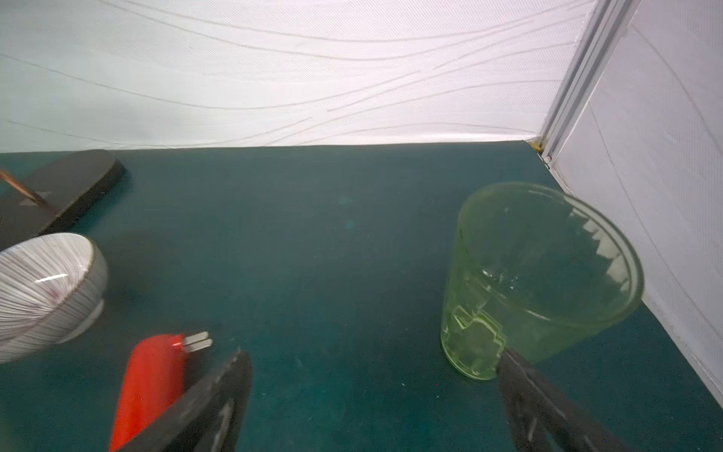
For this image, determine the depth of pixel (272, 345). 23.4 cm.
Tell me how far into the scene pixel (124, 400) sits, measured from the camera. 17.8 cm.
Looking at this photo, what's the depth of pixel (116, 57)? 39.6 cm.
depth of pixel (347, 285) 27.4 cm.
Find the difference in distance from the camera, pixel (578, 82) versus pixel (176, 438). 31.9 cm.
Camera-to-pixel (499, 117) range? 43.2 cm.
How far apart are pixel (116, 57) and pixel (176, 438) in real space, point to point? 56.1 cm.
